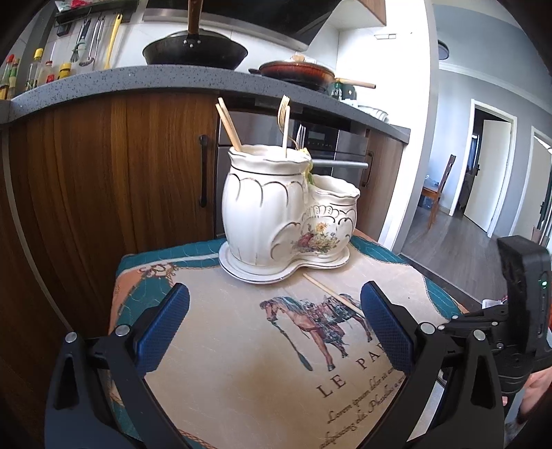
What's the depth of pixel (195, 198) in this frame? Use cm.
42.8 centimetres
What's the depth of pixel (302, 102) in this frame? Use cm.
44.9 centimetres
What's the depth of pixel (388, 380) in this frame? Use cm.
13.9 centimetres
